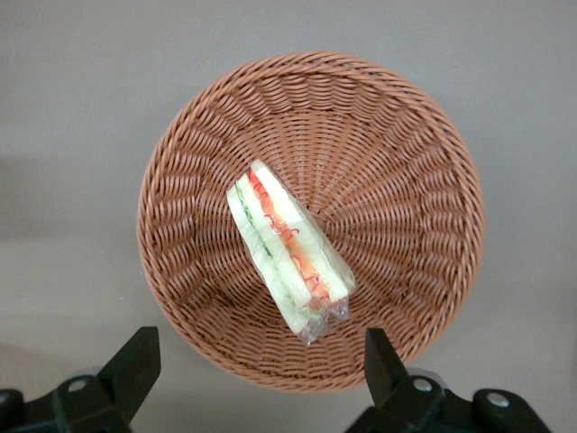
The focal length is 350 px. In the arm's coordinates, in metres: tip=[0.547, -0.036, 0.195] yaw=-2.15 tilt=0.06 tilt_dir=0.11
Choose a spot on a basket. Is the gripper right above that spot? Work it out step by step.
Basket: pixel (361, 146)
Going straight down, the gripper lands at: (277, 282)
Gap right in the image ≈ 0.073 m
Gap up in the image ≈ 0.100 m
Image right, in the arm's axes = (cos(yaw), sin(yaw)) = (cos(-2.15), sin(-2.15)) = (-0.547, -0.837)
Image up, in the arm's axes = (-sin(yaw), cos(yaw)) = (0.837, -0.547)
Move = gap right * image right + gap up * image up = 0.073 * (-0.547, -0.837) + 0.100 * (0.837, -0.547) = (0.044, -0.116) m
Goal = tip + move = (0.547, -0.036) + (0.044, -0.116) = (0.591, -0.152) m
Length of the move = sqrt(0.044^2 + (-0.116)^2) = 0.124 m
Lined up (within 0.02 m)? 0.124 >= 0.02, so no
